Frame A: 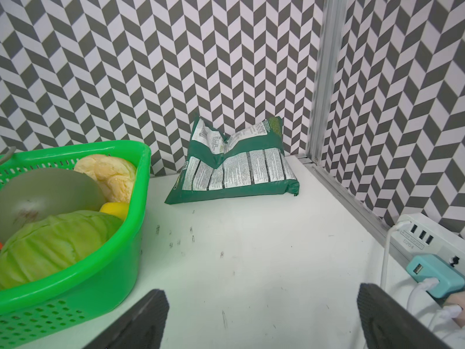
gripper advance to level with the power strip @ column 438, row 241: 12 centimetres
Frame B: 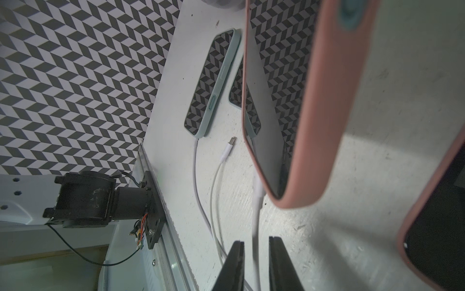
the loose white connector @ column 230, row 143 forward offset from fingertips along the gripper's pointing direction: 11 centimetres
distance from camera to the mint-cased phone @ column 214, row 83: 23 centimetres
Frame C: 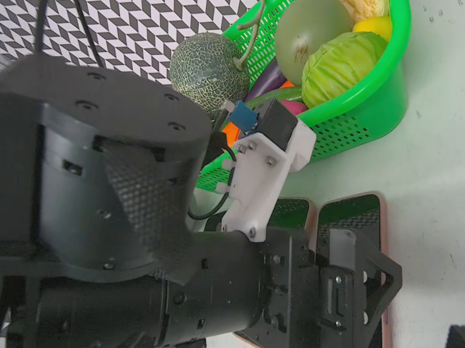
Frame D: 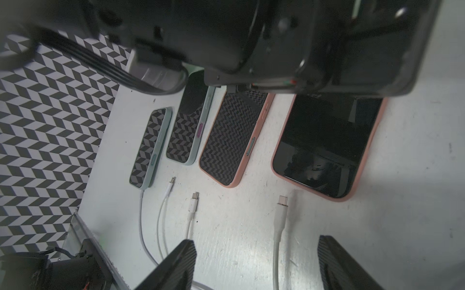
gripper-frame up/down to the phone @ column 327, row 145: up 3 centimetres
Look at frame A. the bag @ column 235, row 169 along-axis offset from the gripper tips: 27 centimetres
